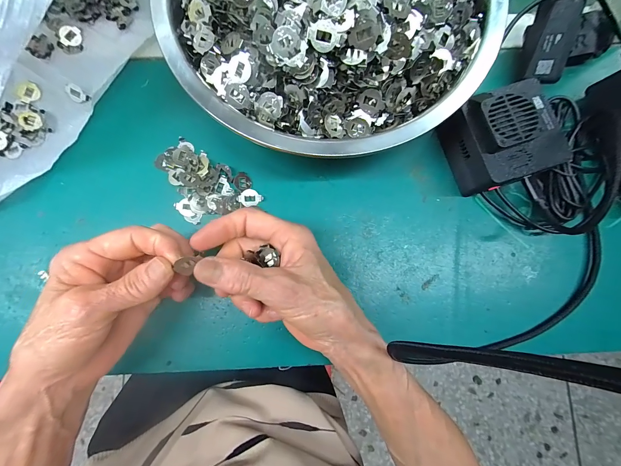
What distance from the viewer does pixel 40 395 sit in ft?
0.550

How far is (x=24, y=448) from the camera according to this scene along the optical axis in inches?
7.16

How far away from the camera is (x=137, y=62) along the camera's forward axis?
27.0 cm

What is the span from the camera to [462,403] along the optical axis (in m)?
0.957

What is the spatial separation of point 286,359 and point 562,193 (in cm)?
28.4

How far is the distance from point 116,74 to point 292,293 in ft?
0.905

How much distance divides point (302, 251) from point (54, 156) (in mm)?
256

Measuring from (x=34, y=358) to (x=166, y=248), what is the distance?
8.9 centimetres

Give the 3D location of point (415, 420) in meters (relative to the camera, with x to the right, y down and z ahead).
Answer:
(0.081, 0.146, 0.216)

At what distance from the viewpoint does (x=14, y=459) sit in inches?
7.14

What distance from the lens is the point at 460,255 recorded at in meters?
0.257

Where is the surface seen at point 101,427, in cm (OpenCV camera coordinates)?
(-26.4, 24.6, 35.3)

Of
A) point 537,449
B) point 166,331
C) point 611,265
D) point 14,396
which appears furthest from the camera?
point 537,449

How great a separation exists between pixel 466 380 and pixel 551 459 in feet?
1.208

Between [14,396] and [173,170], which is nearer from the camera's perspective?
[14,396]

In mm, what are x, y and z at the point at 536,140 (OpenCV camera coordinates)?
(184, -75, 227)

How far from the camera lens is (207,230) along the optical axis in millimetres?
191

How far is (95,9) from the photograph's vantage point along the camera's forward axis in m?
0.281

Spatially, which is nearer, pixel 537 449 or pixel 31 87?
pixel 31 87

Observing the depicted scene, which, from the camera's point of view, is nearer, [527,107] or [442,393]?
[527,107]

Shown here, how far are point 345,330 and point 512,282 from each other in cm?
17.8

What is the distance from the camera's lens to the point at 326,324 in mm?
177

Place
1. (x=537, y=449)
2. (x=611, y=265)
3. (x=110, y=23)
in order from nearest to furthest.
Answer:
1. (x=110, y=23)
2. (x=611, y=265)
3. (x=537, y=449)
